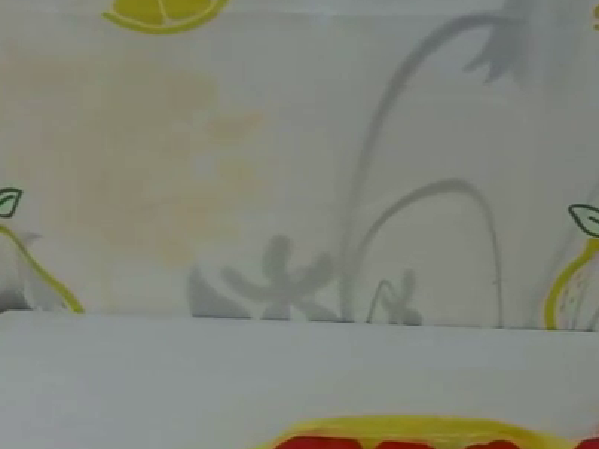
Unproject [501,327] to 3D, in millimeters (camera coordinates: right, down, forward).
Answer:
(202, 117, 686)

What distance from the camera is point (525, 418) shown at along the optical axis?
590 mm

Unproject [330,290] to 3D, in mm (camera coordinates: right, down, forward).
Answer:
(30, 72, 694)

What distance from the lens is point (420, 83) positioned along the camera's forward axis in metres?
0.55

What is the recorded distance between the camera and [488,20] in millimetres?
508

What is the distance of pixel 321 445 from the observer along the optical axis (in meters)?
0.52

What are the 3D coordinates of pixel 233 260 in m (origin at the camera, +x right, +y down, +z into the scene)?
(-0.058, 0.038, 0.686)

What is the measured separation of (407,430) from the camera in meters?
0.53

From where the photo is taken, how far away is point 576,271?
2.064 ft

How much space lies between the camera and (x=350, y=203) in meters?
0.63

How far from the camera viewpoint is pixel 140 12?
1.790 feet

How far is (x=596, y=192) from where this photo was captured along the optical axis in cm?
58.5
